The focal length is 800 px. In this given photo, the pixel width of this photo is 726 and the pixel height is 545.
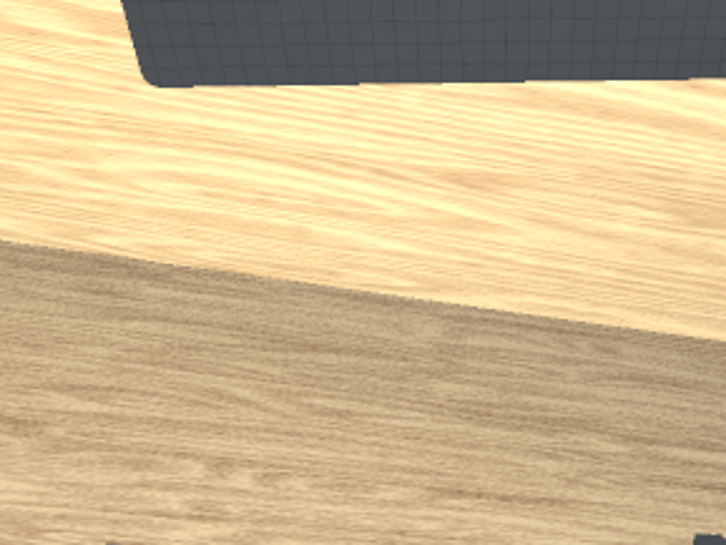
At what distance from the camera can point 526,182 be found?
21.75 inches

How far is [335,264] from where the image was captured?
61.1 centimetres

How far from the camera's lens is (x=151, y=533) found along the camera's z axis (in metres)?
0.677

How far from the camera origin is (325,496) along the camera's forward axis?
71.9 cm

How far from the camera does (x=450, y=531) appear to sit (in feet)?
2.287

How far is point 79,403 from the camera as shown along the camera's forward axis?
0.785 meters

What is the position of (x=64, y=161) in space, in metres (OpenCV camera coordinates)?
(-0.198, -0.074, 0.583)

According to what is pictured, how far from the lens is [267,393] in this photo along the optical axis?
32.09 inches

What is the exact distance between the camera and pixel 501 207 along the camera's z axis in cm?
56.6

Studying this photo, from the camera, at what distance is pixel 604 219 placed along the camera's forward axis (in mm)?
563

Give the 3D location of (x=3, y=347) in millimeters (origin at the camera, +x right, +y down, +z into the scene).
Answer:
(-340, 74, 835)
